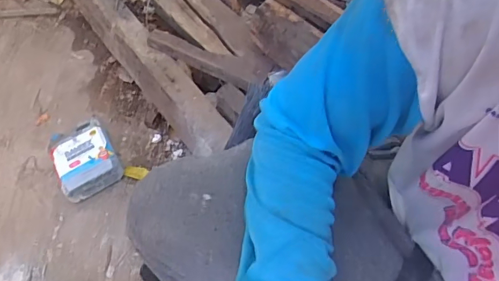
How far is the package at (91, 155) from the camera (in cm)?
95.9
